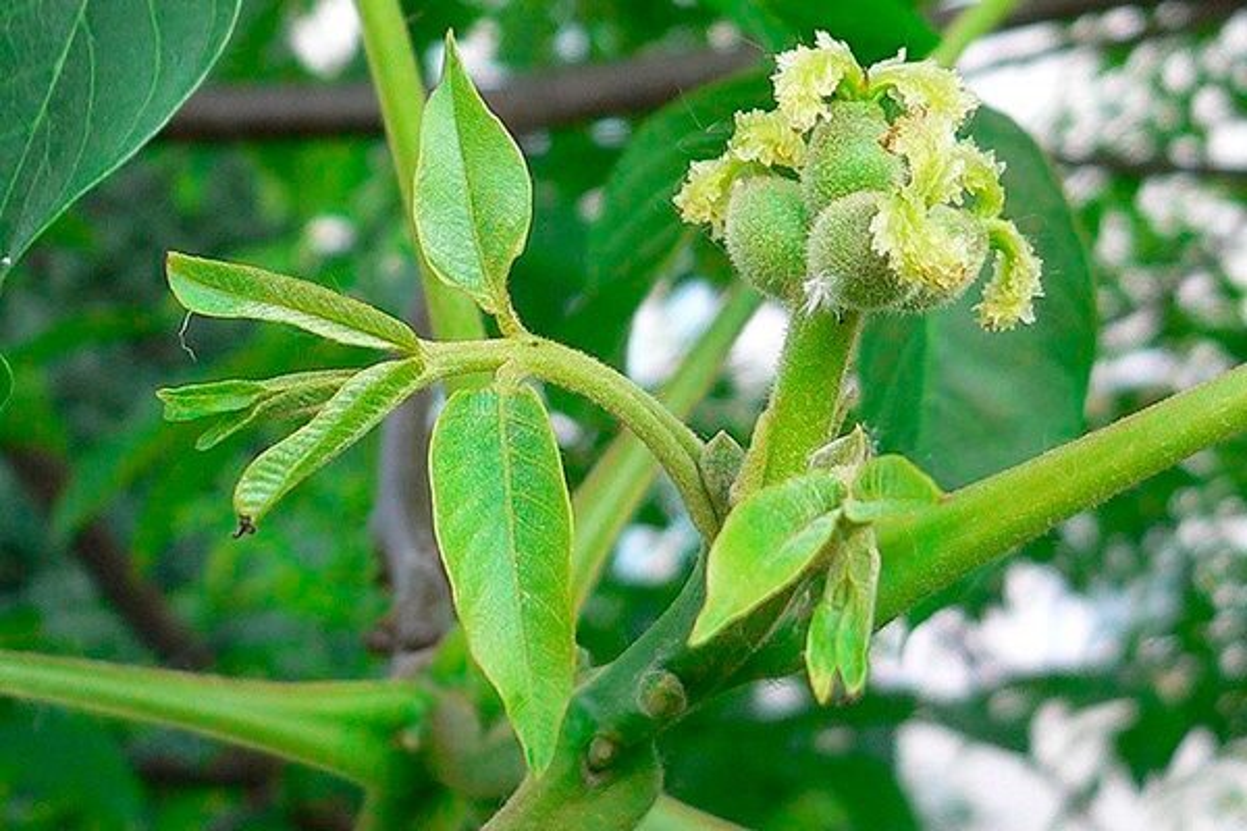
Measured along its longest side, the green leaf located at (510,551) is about 3.6 cm.
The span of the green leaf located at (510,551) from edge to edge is 1.2 cm.
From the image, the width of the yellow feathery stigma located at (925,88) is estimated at 0.5 cm.
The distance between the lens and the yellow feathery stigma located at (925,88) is 28.6 cm.
